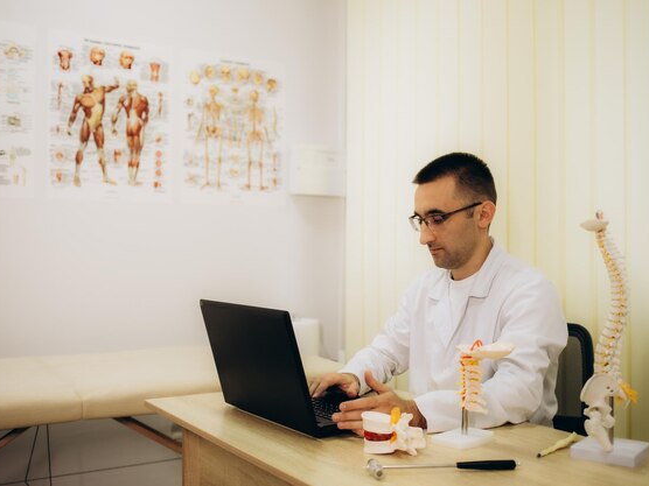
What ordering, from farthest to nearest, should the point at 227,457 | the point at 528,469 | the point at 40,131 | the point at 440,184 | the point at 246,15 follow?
the point at 246,15 > the point at 40,131 > the point at 440,184 > the point at 227,457 > the point at 528,469

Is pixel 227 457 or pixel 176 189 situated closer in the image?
pixel 227 457

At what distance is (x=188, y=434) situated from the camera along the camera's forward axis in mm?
1577

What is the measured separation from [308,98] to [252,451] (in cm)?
247

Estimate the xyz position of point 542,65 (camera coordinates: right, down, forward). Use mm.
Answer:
(720, -586, 2132)

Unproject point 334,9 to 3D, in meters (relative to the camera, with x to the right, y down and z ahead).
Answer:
(0.05, -1.26, 3.51)

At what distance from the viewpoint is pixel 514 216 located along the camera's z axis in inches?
88.6

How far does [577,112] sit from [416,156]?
85 cm

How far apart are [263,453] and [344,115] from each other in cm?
247

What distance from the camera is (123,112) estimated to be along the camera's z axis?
2.91m

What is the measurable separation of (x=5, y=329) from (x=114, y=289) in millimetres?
458

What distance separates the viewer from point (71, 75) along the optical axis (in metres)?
2.79

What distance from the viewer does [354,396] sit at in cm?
165

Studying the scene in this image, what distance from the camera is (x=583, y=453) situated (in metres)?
1.20

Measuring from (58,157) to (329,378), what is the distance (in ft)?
5.65

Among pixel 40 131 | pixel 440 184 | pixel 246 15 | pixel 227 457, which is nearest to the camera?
pixel 227 457

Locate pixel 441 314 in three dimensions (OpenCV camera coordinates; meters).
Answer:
(0.36, 0.22, 1.98)

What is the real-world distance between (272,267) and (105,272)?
2.71 feet

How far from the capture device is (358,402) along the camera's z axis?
1.35 m

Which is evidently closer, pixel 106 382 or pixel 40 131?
pixel 106 382

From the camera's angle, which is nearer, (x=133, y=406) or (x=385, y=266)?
(x=133, y=406)

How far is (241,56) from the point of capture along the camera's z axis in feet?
10.6

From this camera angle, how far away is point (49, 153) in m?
2.74
